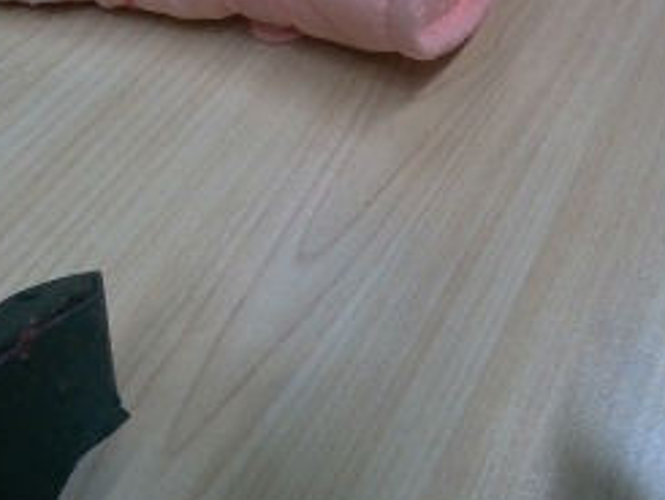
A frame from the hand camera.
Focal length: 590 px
[INFO] farther one between the spot at (x=620, y=232) and the spot at (x=80, y=99): spot at (x=80, y=99)
[INFO] camera depth of the counter at (x=422, y=264) (millimetres): 134
[INFO] the spot at (x=261, y=335) depth estimate (millimetres): 127
[INFO] measured depth of the spot at (x=77, y=422) (millimetres): 80
